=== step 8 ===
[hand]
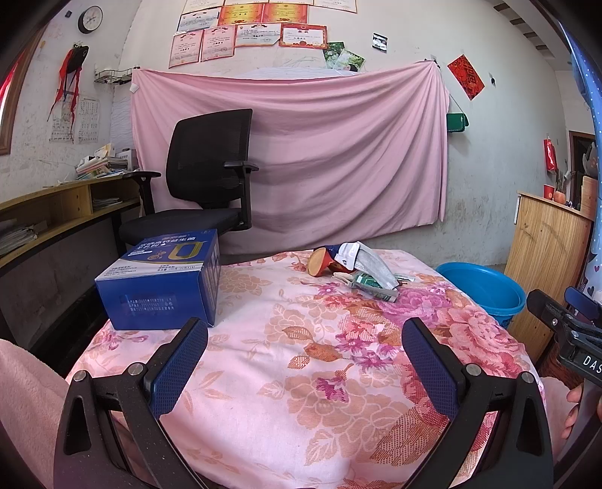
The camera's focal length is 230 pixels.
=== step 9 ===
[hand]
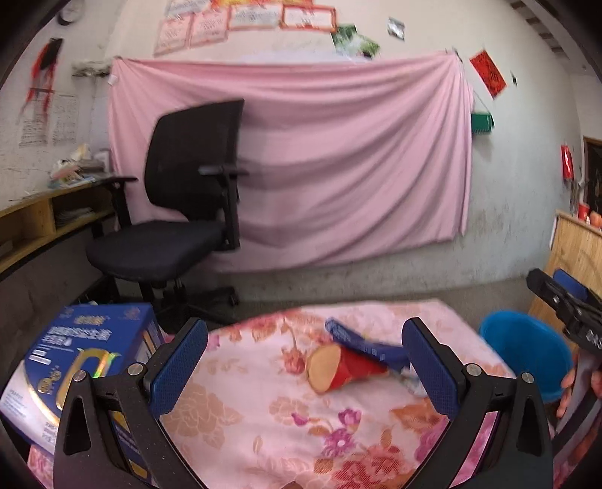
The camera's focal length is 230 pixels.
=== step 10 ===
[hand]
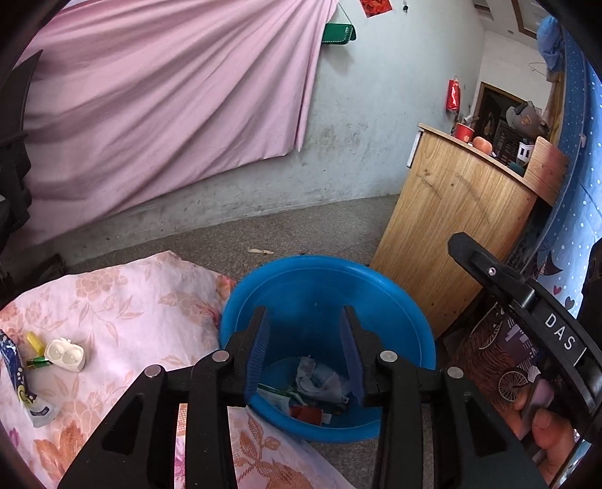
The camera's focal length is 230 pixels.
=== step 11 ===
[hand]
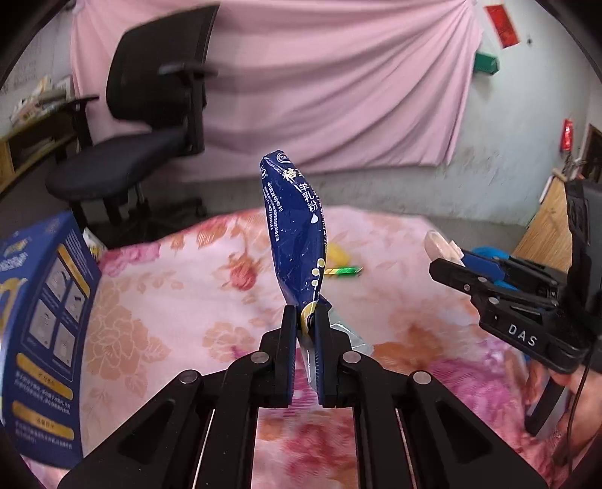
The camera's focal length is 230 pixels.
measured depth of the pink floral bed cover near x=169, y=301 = 160 mm
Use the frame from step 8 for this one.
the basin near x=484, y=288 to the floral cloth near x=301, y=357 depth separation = 321 mm
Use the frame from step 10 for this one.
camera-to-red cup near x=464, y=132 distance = 599 mm
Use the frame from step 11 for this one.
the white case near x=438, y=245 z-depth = 167 mm
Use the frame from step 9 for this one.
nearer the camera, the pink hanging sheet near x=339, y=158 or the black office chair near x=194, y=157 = the black office chair
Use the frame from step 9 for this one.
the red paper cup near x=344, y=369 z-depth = 190 mm
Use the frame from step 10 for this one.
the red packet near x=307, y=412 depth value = 351 mm
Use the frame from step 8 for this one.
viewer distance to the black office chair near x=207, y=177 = 997 mm
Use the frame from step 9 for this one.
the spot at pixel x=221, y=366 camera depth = 223 mm
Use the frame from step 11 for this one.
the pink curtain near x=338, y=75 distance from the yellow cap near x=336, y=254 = 879 mm
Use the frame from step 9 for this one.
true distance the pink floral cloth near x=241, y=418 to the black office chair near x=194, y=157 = 870 mm
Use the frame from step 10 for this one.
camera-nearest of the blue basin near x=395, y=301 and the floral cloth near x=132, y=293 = the floral cloth
